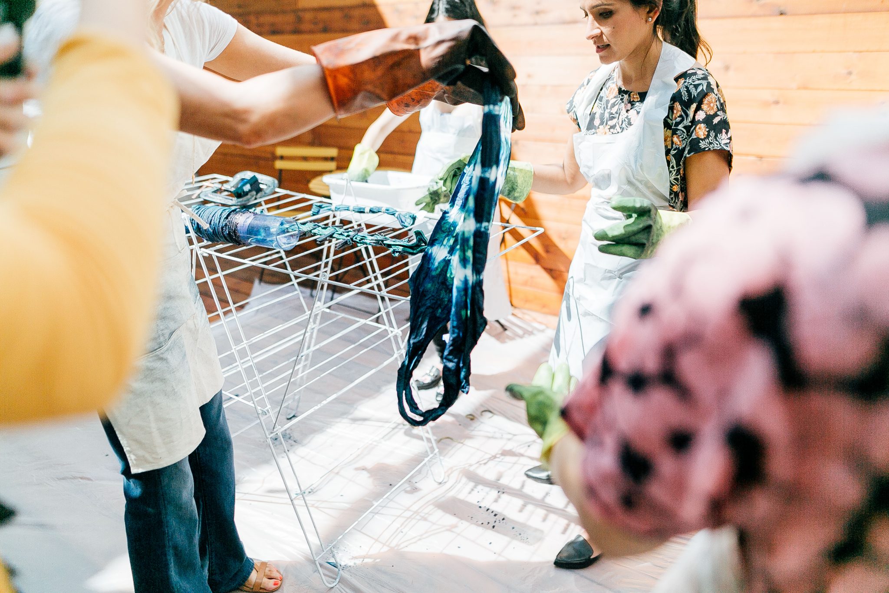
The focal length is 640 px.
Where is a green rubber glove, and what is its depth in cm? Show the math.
Position in the image: (456, 169)
Edges: (416, 201), (533, 177)
Size in the image = √((533 - 416)² + (201 - 177)²) = 119 px
Actual size ≈ 35.5 cm
Distance from the camera = focal length · actual size / size in the image = 640 · 35.5 / 119 = 190.9 cm
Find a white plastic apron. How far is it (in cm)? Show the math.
Position in the image: (172, 347)
Edges: (157, 468), (168, 44)
Size in the image = √((168 - 157)² + (468 - 44)²) = 424 px
Actual size ≈ 95.9 cm
Distance from the camera = focal length · actual size / size in the image = 640 · 95.9 / 424 = 144.8 cm
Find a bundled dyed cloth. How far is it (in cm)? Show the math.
Position in the image: (458, 266)
Edges: (418, 423), (501, 95)
Size in the image = √((501 - 418)² + (423 - 95)²) = 338 px
Actual size ≈ 63.5 cm
Distance from the camera = focal length · actual size / size in the image = 640 · 63.5 / 338 = 120.2 cm
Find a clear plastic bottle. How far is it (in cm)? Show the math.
Position in the image: (268, 231)
Edges: (237, 226), (299, 236)
Size in the image = √((299 - 237)² + (236 - 226)²) = 63 px
Actual size ≈ 15.8 cm
Distance from the camera = focal length · actual size / size in the image = 640 · 15.8 / 63 = 160.5 cm
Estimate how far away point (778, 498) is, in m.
0.674
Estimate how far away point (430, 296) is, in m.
1.237
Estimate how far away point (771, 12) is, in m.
2.602
